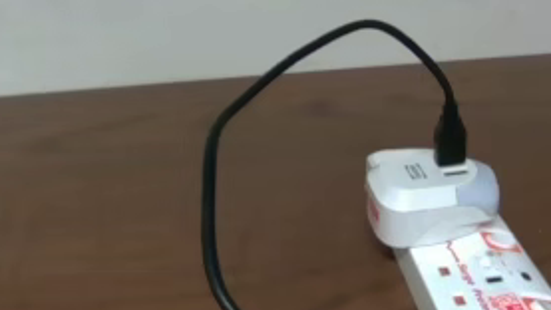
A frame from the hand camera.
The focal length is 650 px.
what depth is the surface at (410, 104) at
0.566 meters
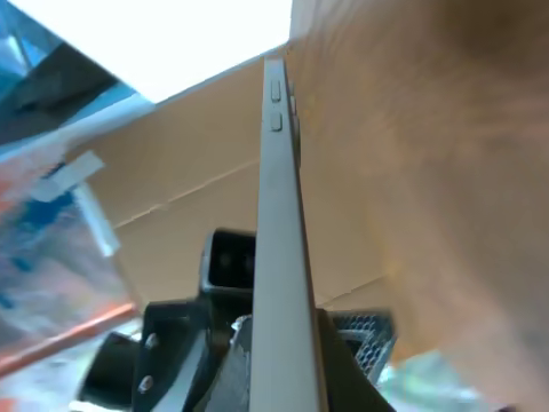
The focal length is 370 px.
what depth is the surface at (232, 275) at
0.255 meters
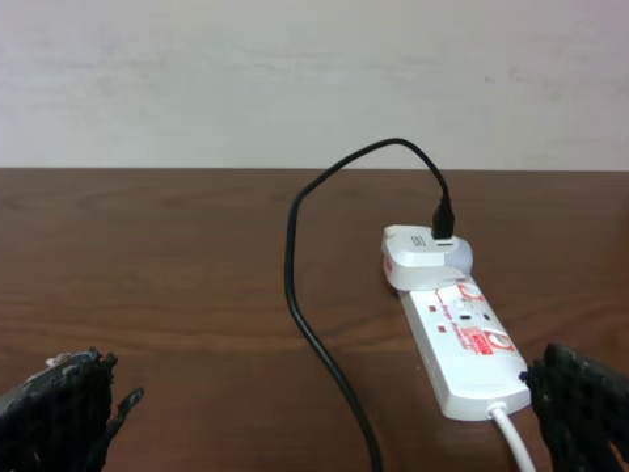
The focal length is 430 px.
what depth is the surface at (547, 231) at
0.497 meters
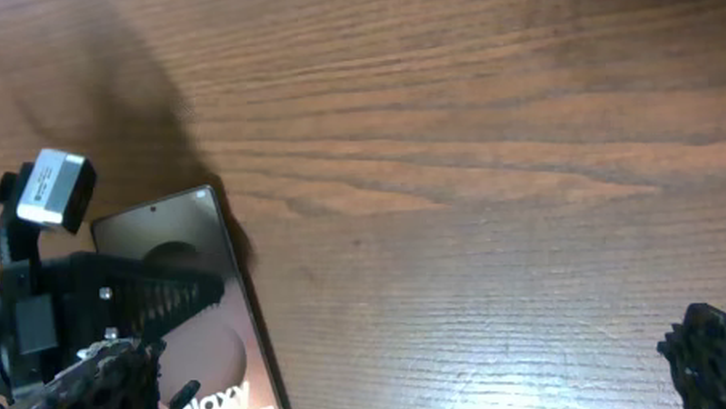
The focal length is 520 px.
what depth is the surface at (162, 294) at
0.298 meters
